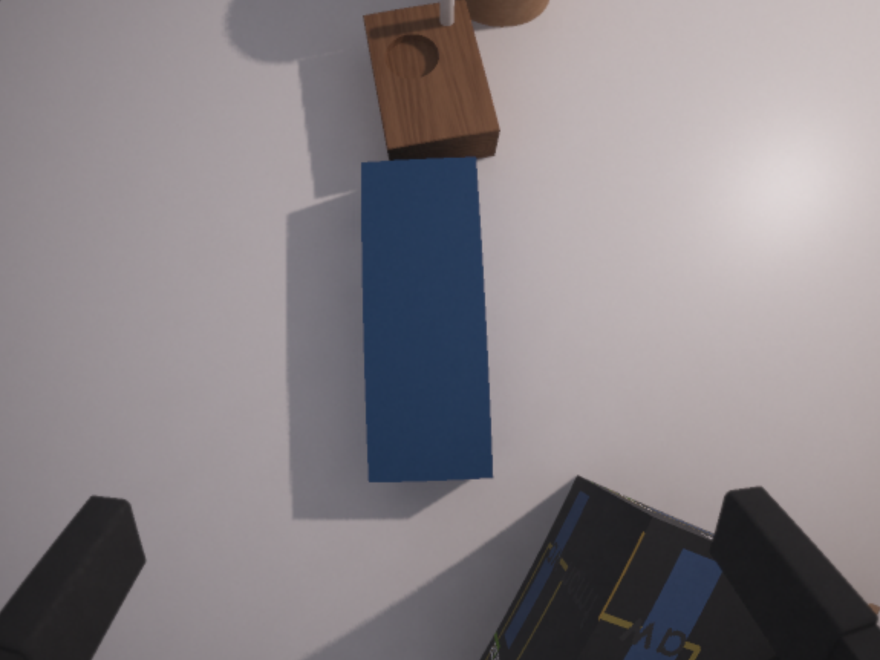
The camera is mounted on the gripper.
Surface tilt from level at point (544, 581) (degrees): 90°
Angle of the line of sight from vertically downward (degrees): 6°
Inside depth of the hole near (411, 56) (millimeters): 5 millimeters
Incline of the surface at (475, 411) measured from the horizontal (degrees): 0°
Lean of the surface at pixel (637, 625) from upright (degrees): 90°
